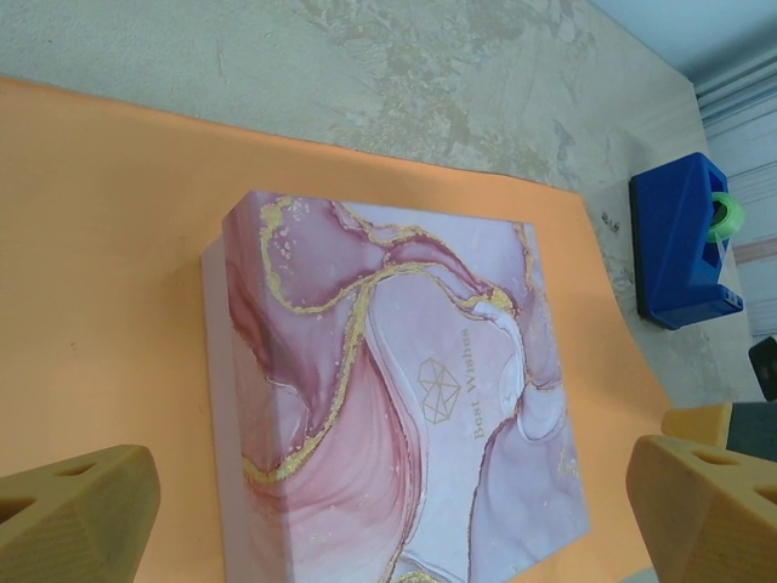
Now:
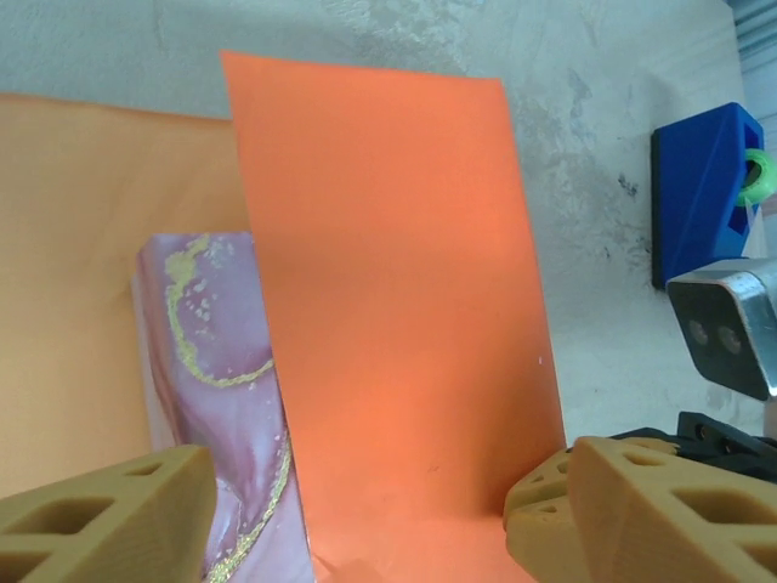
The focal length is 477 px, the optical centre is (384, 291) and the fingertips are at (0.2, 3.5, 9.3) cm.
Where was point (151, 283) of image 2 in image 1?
[242, 230]
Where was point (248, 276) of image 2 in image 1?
[319, 230]
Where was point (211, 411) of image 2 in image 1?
[289, 329]
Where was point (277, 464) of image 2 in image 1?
[336, 384]
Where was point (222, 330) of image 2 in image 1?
[299, 269]
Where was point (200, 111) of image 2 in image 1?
[252, 126]
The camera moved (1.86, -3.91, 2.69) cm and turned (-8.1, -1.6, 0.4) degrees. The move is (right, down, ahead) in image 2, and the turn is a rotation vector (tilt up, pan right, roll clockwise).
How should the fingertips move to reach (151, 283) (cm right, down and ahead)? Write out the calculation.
Match in image 1: (242, 230)
Lens distortion: small
Without the rotation = (242, 230) rotated by (8.1, 1.6, -0.4) degrees = (252, 161)
Shift in y = 161 - 283 = -122 px
Pixels from centre = 161 - 291 = -130 px
Depth = (focal length * move down - pixels from centre * move ahead) / shift = (477 * (-3.91) - (-130) * 2.69) / (-122) = (-1865.07 - (-349.7)) / (-122) = -1515.37 / (-122) = 12.4 cm
Right of the camera = (x - centre x) * depth / focal length = (151 - 384) * 12.4 / 477 = -6.1 cm
Down from the camera = (y - centre y) * depth / focal length = (283 - 291) * 12.4 / 477 = -0.2 cm
From the fingertips = (right, down, depth) - fingertips = (-6.1, -0.2, 12.4) - (0.2, 3.5, 9.3) = (-6.3, -3.7, 3.1) cm
Between the fingers? no
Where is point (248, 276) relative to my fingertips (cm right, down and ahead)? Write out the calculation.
Match in image 1: (319, 230)
Lens distortion: small
Without the rotation = (319, 230) rotated by (8.1, 1.6, -0.4) degrees = (330, 160)
Shift in y = 160 - 276 = -116 px
Pixels from centre = 160 - 291 = -131 px
Depth = (focal length * move down - pixels from centre * move ahead) / shift = (477 * (-3.91) - (-131) * 2.69) / (-116) = (-1865.07 - (-352.39)) / (-116) = -1512.68 / (-116) = 13.0 cm
Right of the camera = (x - centre x) * depth / focal length = (248 - 384) * 13.0 / 477 = -3.7 cm
Down from the camera = (y - centre y) * depth / focal length = (276 - 291) * 13.0 / 477 = -0.4 cm
From the fingertips = (right, down, depth) - fingertips = (-3.7, -0.4, 13.0) - (0.2, 3.5, 9.3) = (-3.9, -3.9, 3.7) cm
Between the fingers? no
